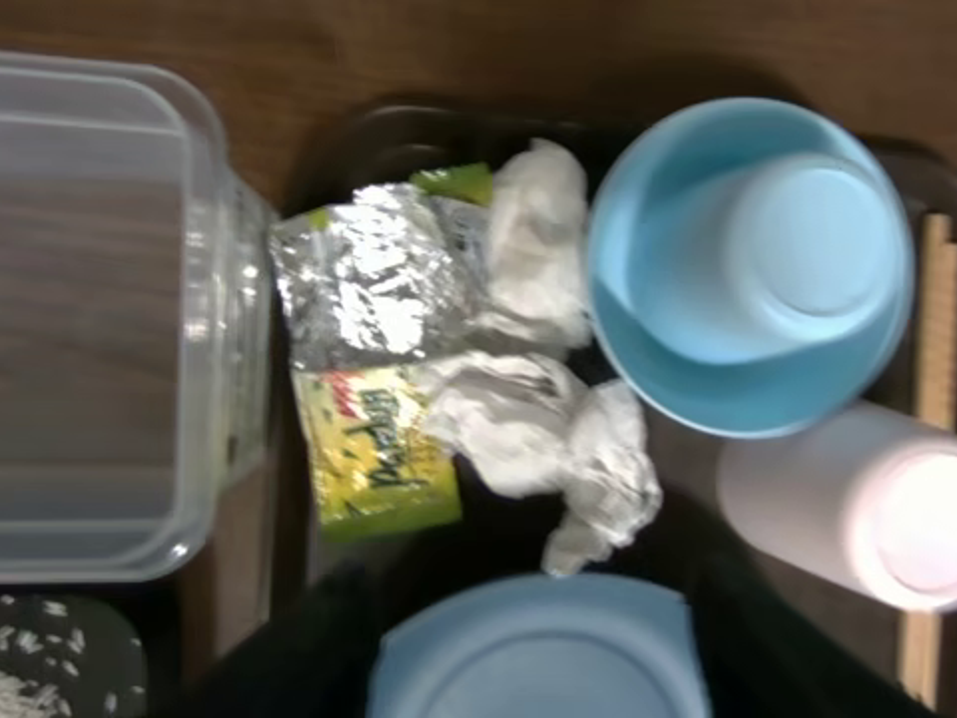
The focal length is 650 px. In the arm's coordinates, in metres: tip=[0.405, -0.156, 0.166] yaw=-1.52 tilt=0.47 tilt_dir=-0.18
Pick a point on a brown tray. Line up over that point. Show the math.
Brown tray: pixel (401, 138)
Spot straight below the gripper: (481, 451)
Gap right in the picture ~ -0.033 m
Gap up in the picture ~ 0.124 m
Picture right, in the arm's axes = (cos(yaw), sin(yaw)) = (cos(-1.52), sin(-1.52)) = (0.051, -0.999)
Picture up, in the arm's axes = (-sin(yaw), cos(yaw)) = (0.999, 0.051)
Move = gap right * picture right + gap up * picture up = -0.033 * (0.051, -0.999) + 0.124 * (0.999, 0.051) = (0.122, 0.039) m
Goal = tip + move = (0.405, -0.156) + (0.122, 0.039) = (0.527, -0.117) m
Distance to move = sqrt(0.122**2 + 0.039**2) = 0.128 m
Lined up already (within 0.02 m)? 0.128 >= 0.02, so no
